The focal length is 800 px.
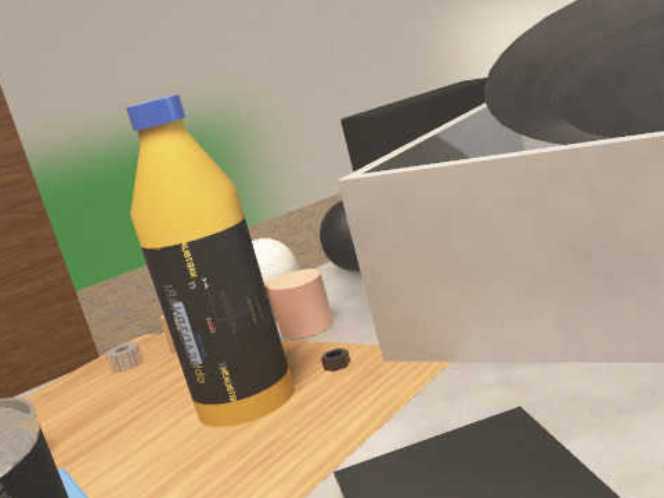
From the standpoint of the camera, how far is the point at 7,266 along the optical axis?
2.195 metres

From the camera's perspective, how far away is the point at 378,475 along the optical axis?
0.363 m

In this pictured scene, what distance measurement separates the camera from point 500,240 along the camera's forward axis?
435mm

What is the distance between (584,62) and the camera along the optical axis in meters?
0.467

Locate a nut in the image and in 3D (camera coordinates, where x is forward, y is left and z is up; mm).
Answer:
(335, 360), at (510, -2, -71)

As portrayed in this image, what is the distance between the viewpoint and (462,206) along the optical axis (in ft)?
1.444

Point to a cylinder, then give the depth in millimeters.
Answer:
(300, 303), 580 millimeters

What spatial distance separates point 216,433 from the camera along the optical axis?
46.9 cm
